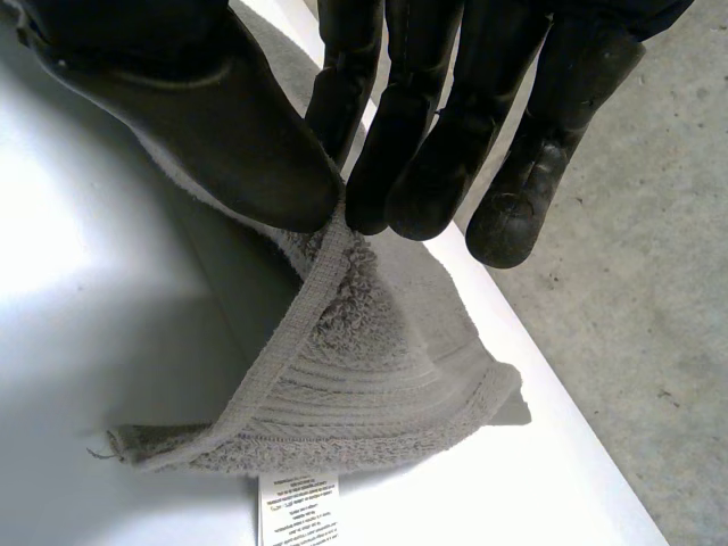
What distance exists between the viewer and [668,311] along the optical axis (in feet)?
1.916

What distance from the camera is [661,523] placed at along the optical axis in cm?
59.4

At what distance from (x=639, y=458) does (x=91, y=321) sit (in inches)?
27.29

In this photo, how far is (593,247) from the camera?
0.628 m

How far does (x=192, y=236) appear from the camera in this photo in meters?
0.236

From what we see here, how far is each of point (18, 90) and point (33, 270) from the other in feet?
0.332

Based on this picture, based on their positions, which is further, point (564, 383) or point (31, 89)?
point (564, 383)

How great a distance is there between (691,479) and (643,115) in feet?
1.579

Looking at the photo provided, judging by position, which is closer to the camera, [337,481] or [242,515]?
[242,515]

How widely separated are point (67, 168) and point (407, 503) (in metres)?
0.242

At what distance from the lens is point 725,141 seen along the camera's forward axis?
0.549m

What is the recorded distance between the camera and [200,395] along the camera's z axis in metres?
0.188

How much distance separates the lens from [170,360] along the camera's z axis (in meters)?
0.187

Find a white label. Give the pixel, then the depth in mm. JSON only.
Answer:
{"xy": [298, 510], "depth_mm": 191}

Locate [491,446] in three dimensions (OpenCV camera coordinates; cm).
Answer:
(10.7, 14.3, 36.1)

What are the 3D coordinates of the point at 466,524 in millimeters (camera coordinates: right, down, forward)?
(67, 159, 277)

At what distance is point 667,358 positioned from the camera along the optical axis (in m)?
0.586

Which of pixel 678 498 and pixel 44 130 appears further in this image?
pixel 678 498
